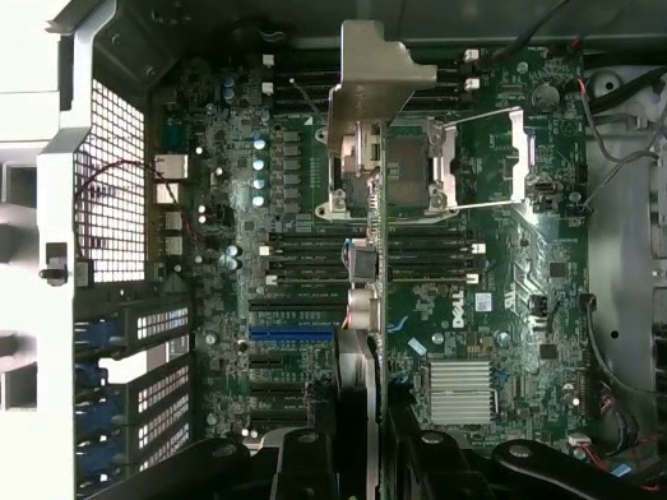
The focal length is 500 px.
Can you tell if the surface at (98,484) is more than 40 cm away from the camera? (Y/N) N
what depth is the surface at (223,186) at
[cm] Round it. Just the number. 37
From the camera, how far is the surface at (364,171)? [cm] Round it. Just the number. 15
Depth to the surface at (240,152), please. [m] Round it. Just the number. 0.37
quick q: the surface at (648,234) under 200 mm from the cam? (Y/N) N
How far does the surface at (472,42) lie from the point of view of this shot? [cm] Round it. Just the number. 36
